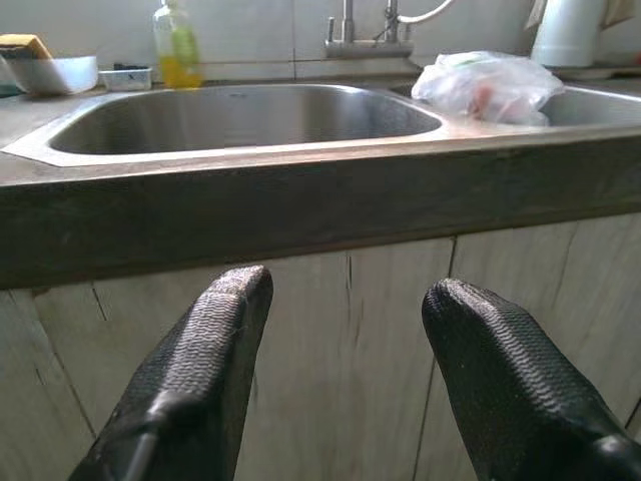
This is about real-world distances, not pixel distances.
I'd like to know the distance between pixel column 403, row 46 and pixel column 589, row 161. No need to be exact. 0.46 m or so.
Estimate depth: pixel column 47, row 388. No need to be exact. Roughly 0.38 m.
Tell me which of pixel column 403, row 46 and pixel column 45, row 431 sits nearer to the lens. Pixel column 45, row 431, I think.
I'd like the distance from the camera to pixel column 497, row 167. No need to be exact. Estimated at 0.35 m.
